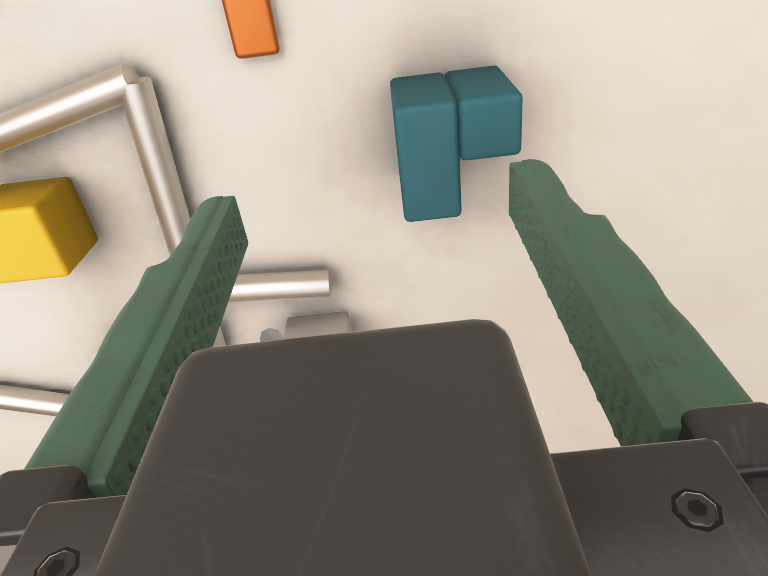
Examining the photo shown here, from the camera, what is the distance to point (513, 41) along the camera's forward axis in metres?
0.195

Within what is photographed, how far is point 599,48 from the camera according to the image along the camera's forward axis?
197mm

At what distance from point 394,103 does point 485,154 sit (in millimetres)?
33

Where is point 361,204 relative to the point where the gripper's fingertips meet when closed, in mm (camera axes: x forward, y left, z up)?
(63, 6, 9)

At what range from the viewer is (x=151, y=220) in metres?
0.232

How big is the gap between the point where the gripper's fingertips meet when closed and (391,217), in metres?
0.067

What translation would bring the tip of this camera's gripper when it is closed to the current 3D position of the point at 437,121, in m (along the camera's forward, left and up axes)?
(0.004, -0.020, 0.026)

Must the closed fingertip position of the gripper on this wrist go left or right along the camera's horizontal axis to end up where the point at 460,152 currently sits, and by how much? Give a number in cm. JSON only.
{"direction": "right", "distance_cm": 2.8}

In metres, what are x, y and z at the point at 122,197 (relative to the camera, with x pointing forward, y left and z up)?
(0.226, 0.107, 0.037)

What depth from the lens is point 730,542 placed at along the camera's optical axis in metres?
0.053

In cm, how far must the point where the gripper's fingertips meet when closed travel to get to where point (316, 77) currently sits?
6.5

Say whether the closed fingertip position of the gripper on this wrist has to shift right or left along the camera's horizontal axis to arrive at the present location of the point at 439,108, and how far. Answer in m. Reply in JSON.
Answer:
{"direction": "right", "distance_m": 0.020}

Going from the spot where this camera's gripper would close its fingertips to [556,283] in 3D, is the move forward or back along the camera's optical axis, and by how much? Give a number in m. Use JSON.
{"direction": "back", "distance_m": 0.045}

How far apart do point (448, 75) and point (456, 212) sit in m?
0.050

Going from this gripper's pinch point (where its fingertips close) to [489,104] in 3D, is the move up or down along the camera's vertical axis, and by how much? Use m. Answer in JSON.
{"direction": "up", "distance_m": 0.031}

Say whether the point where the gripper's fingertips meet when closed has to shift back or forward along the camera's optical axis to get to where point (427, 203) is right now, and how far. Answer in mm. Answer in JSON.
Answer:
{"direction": "forward", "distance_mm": 19}

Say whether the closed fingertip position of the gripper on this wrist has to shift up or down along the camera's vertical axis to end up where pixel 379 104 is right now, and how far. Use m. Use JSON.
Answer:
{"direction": "up", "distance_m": 0.044}

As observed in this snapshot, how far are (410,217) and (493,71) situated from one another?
59mm

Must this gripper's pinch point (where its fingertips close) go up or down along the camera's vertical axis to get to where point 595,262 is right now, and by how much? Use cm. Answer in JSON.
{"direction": "down", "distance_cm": 2.0}

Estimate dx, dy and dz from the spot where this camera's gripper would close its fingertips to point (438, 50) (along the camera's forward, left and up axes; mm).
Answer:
(30, -22, 59)
